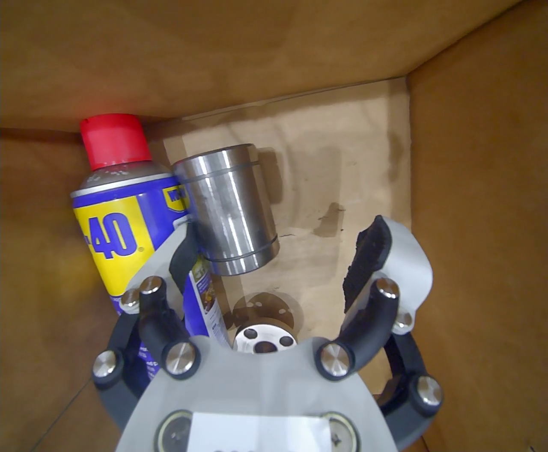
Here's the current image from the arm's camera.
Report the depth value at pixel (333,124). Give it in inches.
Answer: That's 5.4 in.
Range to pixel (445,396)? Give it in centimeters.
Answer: The camera is 12.9 cm from pixel (445,396).
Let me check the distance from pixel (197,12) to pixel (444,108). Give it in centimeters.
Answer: ~12.5 cm
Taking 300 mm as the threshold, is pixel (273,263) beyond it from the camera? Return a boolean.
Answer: false
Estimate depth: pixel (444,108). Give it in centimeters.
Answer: Somewhere near 10.0 cm.
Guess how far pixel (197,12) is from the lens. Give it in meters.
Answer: Approximately 0.048 m.
